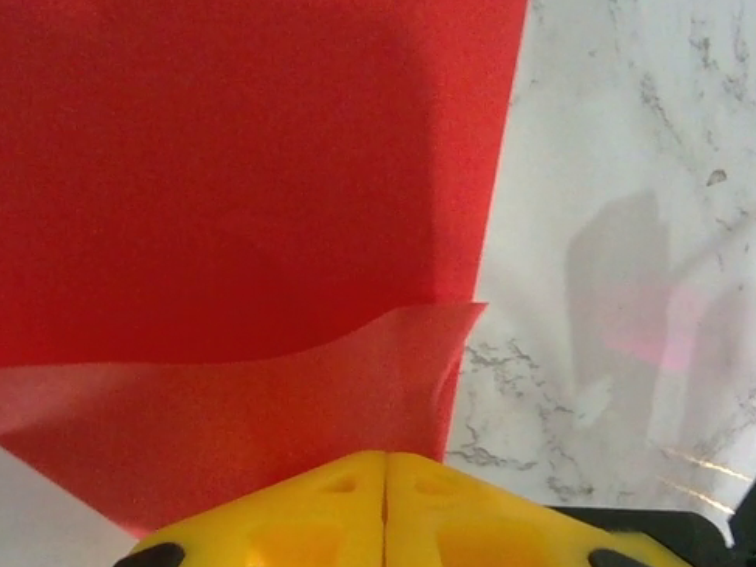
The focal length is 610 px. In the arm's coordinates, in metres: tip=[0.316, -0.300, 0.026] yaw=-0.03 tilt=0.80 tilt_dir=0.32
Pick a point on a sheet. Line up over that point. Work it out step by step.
Sheet: at (242, 407)
Spot straight below the gripper: (346, 461)
Error right in the picture ≈ -0.018 m
Error up in the picture ≈ 0.015 m
Picture right, in the arm's axes = (cos(yaw), sin(yaw)) = (cos(-0.03), sin(-0.03)) = (1.000, -0.030)
Picture up, in the arm's axes = (-sin(yaw), cos(yaw)) = (0.030, 1.000)
Move = error right × picture right + error up × picture up = -0.018 × (1.000, -0.030) + 0.015 × (0.030, 1.000) = (-0.018, 0.016) m
New position = tip + move = (0.316, -0.300) + (-0.018, 0.016) = (0.298, -0.284) m
Distance to move = √((-0.018)² + 0.016²) = 0.024 m
Already lined up (within 0.02 m)? 0.024 ≥ 0.02, so no
